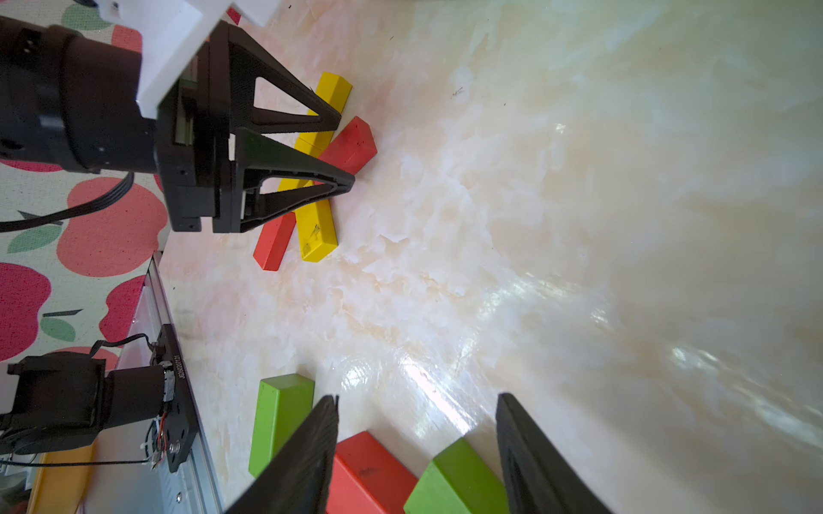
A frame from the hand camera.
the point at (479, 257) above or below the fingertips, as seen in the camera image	Above.
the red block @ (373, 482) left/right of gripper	Left.
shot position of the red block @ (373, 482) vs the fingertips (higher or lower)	Lower.
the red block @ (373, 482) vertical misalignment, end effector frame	Down 86 millimeters.
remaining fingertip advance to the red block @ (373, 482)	23 millimeters.
